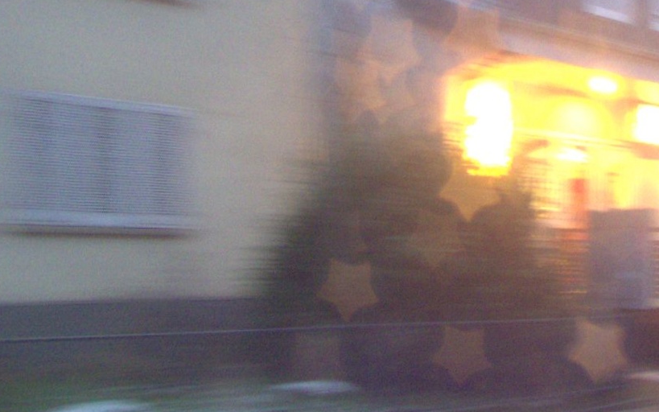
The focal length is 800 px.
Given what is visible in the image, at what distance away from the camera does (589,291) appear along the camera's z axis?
8265 mm

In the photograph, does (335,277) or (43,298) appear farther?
(43,298)

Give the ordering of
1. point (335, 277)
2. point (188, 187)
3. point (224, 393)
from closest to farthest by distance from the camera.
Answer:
point (224, 393) → point (335, 277) → point (188, 187)

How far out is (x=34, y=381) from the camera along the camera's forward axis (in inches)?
302

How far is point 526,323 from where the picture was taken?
710 cm

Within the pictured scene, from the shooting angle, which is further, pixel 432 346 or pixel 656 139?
pixel 656 139

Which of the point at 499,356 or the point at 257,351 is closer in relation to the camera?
the point at 499,356

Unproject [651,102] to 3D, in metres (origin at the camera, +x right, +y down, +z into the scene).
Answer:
(5.05, -1.61, 12.04)

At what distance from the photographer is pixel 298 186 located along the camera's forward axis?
26.4ft

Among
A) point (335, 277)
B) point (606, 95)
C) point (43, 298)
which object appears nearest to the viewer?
point (335, 277)

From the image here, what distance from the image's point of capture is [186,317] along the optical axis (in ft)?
28.5

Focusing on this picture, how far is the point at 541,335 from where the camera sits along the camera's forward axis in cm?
728

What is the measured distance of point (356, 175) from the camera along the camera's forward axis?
26.3ft

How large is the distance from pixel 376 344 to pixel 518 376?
191 cm

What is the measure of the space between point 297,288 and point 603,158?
25.6 ft

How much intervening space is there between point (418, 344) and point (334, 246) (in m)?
1.28

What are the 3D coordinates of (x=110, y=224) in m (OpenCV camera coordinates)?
(-2.16, 0.20, 8.75)

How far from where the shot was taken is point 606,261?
7953 mm

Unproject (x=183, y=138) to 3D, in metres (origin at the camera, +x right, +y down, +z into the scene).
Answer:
(-1.51, -0.68, 9.13)

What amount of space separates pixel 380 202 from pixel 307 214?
76cm

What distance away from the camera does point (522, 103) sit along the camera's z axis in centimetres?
1110

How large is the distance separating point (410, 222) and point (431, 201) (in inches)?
12.6

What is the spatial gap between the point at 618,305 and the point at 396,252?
2.69 m
